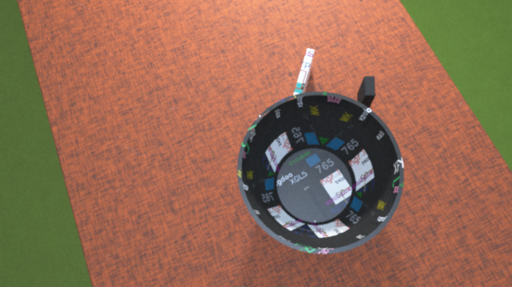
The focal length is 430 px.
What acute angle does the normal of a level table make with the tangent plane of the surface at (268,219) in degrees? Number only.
19
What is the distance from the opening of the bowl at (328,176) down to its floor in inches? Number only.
3.6
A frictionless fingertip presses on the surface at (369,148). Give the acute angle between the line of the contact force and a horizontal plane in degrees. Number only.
25
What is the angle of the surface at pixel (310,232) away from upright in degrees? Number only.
30
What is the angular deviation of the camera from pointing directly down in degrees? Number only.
18
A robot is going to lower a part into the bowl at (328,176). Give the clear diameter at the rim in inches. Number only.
7.0
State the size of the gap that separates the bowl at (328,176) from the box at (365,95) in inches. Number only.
1.4
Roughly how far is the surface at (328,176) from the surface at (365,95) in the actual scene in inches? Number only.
4.6
